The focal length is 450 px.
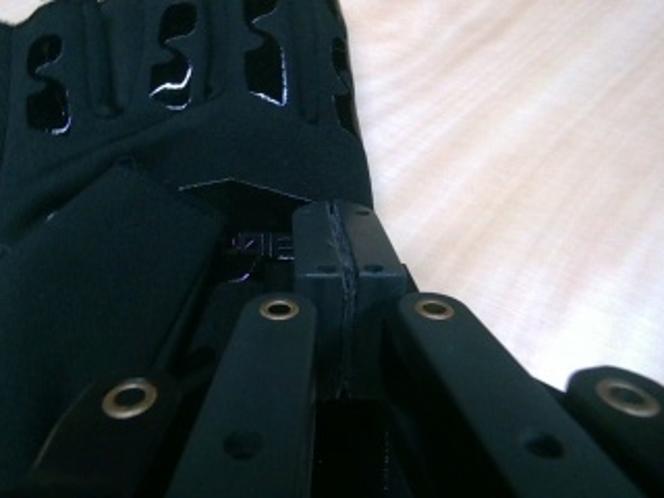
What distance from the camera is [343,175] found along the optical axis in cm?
11.2

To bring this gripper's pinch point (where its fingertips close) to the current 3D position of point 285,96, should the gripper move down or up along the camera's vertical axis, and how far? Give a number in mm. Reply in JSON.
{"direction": "up", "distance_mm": 42}

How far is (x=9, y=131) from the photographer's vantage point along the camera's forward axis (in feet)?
0.349

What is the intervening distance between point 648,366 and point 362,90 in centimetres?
10.7

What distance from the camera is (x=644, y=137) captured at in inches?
5.73

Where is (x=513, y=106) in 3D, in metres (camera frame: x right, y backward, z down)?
(0.056, -0.144, -0.044)

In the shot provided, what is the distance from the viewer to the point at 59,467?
0.047 meters

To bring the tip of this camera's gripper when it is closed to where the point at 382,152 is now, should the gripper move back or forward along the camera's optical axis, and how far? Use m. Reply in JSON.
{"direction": "forward", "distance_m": 0.019}

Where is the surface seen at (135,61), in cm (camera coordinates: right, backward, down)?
(-5.4, -12.0, -5.2)

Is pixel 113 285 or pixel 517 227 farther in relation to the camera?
pixel 517 227

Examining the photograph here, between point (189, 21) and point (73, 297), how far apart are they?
0.083 metres

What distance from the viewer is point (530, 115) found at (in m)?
0.143

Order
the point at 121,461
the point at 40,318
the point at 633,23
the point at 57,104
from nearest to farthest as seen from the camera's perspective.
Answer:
the point at 121,461 → the point at 40,318 → the point at 57,104 → the point at 633,23

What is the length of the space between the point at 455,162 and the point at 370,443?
8.4 cm

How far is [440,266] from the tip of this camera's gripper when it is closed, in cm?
2.8

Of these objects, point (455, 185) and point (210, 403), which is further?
point (455, 185)

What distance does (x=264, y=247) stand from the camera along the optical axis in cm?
10.1

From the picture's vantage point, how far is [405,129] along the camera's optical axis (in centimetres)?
13.6

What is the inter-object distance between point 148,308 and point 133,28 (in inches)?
3.26

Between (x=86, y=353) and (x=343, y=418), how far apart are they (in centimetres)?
5.4

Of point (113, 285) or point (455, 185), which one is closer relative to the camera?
point (113, 285)

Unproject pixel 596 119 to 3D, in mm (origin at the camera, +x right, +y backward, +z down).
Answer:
(82, -146, -41)

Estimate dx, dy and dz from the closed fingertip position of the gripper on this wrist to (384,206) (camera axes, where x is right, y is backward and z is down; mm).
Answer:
(12, -12, -14)

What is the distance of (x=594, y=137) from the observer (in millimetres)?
143

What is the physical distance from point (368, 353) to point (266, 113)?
6.7 centimetres

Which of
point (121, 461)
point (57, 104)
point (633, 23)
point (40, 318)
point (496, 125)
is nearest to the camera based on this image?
point (121, 461)

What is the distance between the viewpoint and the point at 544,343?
117 mm
